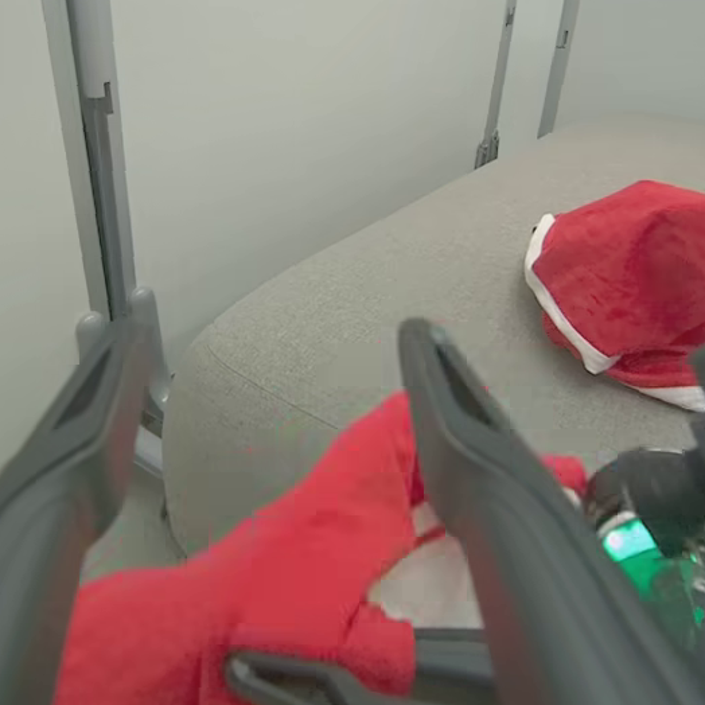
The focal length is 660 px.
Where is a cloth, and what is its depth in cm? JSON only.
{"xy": [650, 265], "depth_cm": 43.2}
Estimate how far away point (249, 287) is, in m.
1.033
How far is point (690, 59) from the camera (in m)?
1.273
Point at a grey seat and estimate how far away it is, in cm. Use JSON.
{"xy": [285, 369], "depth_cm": 52.7}
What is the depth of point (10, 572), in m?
0.065
